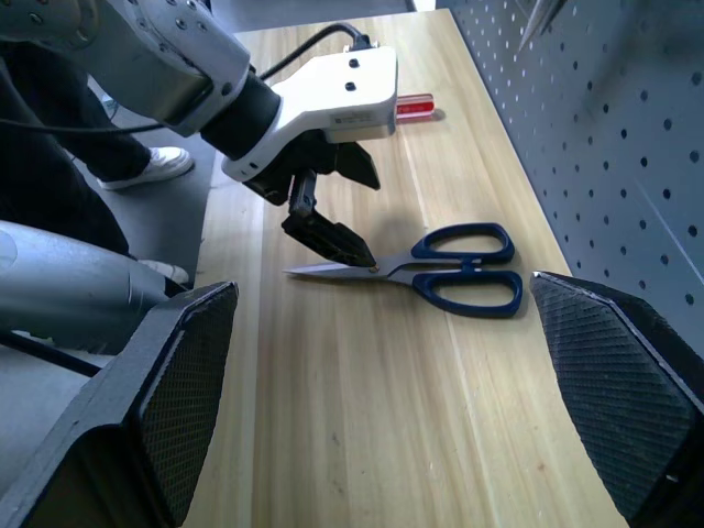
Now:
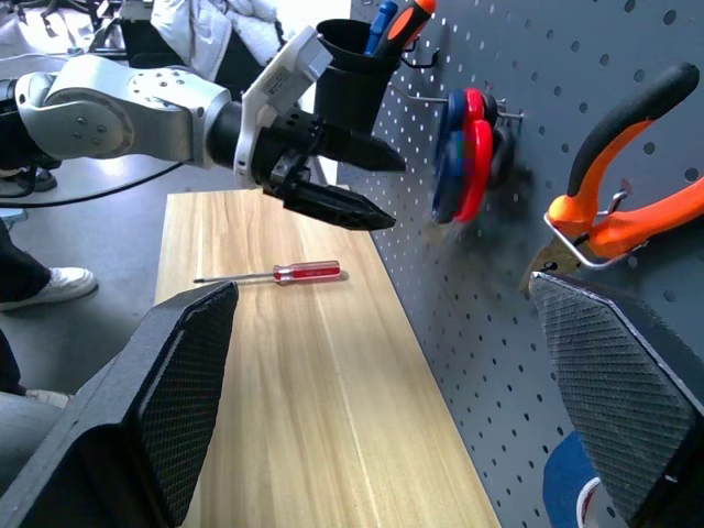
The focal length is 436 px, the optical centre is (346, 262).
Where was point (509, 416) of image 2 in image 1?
[681, 277]
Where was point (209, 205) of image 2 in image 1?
[279, 40]
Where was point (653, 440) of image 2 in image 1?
on the gripper
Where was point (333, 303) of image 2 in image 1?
[424, 145]
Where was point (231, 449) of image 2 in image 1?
[291, 305]
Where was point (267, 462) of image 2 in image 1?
[332, 323]
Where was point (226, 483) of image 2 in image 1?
[283, 342]
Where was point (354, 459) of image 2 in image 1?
[440, 327]
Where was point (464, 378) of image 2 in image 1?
[604, 231]
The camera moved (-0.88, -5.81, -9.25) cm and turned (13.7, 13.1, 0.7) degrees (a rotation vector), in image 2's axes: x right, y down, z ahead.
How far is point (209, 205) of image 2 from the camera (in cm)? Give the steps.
Match in image 1: (279, 40)
Lens distortion: small
Corrected for the turn = (279, 40) rotated by (-13.7, -13.1, -0.7) degrees = (180, 152)
Parallax in y = 152 - 205 = -53 px
Pixels from centre = 152 - 262 = -110 px
Depth = (focal length × move down - pixels from centre × move ahead) / parallax = (436 × (-5.81) - (-110) × (-9.25)) / (-53) = (-2533.16 - 1017.5) / (-53) = -3550.66 / (-53) = 67.0 cm
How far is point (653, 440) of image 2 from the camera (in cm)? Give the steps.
Match in image 1: it moves with the camera, so can't triangulate
Depth by eye ≈ 6.5 cm
